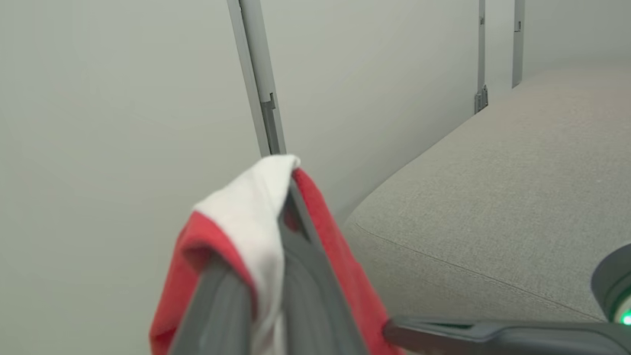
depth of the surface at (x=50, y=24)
44.0 centimeters.

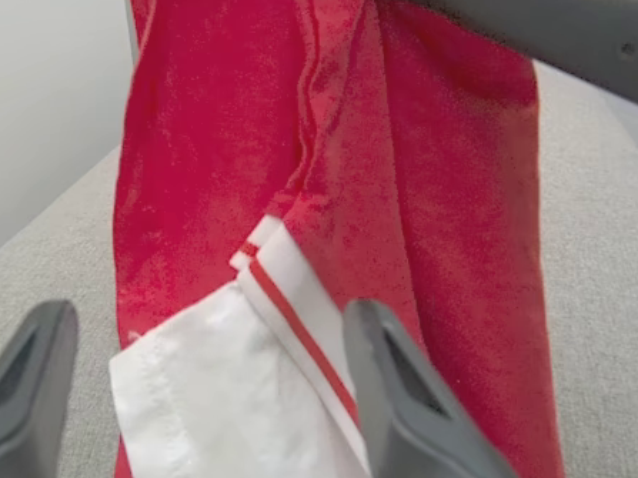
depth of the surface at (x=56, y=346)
9.2 centimeters.

